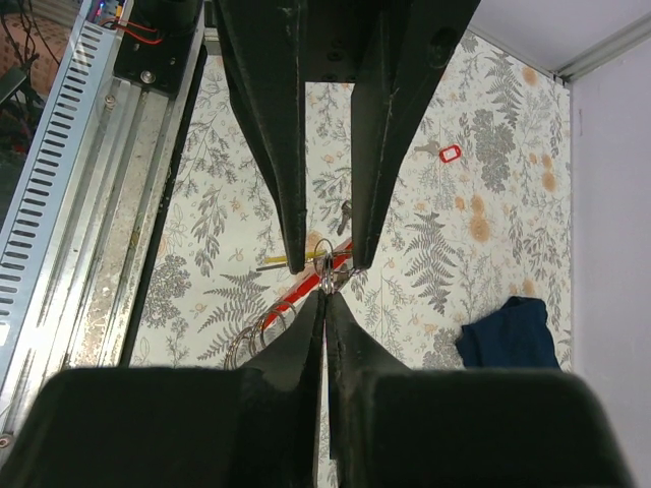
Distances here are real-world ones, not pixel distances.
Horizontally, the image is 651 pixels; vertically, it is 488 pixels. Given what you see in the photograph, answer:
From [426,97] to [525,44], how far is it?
2.862ft

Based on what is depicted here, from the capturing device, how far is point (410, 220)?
59.3 cm

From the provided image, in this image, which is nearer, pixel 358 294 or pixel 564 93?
pixel 358 294

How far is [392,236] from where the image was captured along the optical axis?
0.574m

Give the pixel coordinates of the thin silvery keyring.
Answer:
(322, 267)

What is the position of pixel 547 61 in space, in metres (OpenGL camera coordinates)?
(0.468, 0.401, -0.843)

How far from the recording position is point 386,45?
4.41 inches

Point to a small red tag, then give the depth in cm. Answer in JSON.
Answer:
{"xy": [449, 151], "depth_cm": 64.8}

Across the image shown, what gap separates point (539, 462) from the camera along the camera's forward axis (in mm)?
30

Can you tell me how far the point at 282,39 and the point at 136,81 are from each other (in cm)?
42.6

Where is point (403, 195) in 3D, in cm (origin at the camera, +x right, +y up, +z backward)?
(11.1, 7.9, -59.5)

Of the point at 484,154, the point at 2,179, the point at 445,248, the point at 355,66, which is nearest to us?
the point at 355,66

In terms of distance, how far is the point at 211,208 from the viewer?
1.538ft

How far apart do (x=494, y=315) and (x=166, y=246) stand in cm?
48.3

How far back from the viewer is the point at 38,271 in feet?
1.267

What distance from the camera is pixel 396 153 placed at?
124 mm

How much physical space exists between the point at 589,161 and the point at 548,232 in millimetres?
191

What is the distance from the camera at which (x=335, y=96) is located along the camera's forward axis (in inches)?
22.47

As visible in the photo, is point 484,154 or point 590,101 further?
point 590,101
